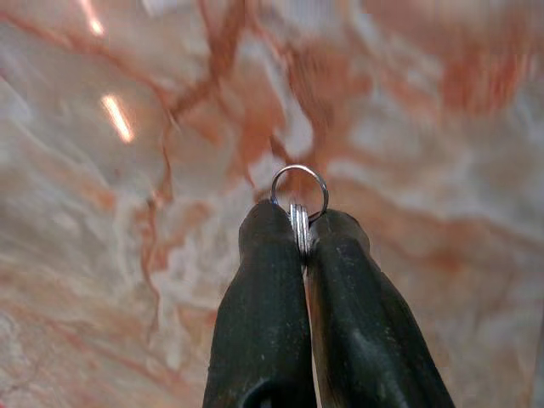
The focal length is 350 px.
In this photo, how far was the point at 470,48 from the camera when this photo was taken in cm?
16.3

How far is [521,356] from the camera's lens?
276mm

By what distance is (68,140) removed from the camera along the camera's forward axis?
9.87 inches

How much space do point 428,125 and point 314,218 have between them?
0.400ft

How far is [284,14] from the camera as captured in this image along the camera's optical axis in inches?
6.76

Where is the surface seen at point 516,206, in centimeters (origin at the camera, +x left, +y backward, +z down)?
(-14.4, -20.3, 0.3)

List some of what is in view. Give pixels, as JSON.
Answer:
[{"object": "small silver key ring", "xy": [299, 198]}]

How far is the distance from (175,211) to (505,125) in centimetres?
22.2

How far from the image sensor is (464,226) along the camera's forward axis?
0.218 m

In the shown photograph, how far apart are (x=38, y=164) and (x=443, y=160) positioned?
295 millimetres

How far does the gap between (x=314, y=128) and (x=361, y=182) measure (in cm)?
4.6

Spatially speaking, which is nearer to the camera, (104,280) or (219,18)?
(219,18)

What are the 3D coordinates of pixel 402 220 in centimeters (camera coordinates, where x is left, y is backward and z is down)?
(-8.4, -22.6, 1.2)

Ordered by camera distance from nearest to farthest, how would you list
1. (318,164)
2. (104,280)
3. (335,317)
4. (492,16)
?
(335,317) < (492,16) < (318,164) < (104,280)

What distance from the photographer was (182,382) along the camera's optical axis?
1.448 ft

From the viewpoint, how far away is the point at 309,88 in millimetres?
190

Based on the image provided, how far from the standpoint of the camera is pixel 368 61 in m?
0.176
